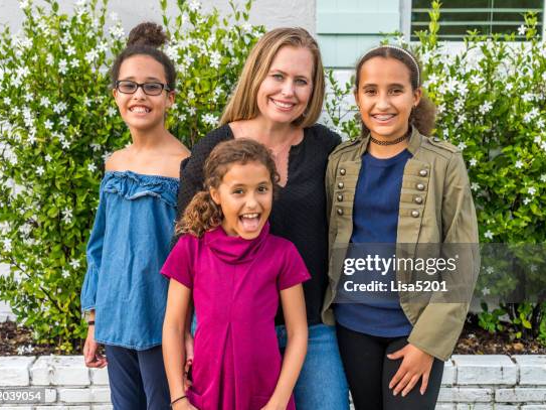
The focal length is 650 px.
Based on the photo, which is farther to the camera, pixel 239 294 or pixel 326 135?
pixel 326 135

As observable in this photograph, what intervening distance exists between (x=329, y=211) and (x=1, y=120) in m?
2.09

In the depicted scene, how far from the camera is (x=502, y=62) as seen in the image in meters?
3.60

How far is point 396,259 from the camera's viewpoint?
2.06m

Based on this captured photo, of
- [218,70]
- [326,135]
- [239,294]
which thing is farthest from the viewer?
[218,70]

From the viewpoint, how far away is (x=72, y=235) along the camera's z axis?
11.3 ft

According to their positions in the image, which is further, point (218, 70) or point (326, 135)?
point (218, 70)

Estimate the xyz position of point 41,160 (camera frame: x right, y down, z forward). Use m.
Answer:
(-1.20, -0.23, 3.37)

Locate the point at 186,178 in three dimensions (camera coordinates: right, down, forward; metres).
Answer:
(-0.29, -0.09, 2.19)

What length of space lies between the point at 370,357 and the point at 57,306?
2.11 m

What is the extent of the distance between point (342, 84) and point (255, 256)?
208cm

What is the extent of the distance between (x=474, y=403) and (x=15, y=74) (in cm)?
294

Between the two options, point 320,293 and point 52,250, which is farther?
point 52,250

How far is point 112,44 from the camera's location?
3.75 metres

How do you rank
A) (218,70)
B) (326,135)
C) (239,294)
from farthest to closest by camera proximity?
(218,70)
(326,135)
(239,294)

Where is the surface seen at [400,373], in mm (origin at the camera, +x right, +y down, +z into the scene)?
(398, 523, 2013)

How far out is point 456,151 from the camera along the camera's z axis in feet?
6.81

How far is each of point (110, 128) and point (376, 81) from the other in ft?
5.65

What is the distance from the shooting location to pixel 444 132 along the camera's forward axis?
11.4 feet

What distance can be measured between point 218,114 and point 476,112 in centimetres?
140

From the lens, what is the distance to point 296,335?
6.73ft

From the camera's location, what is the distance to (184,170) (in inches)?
87.3

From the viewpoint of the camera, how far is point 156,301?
7.54 ft
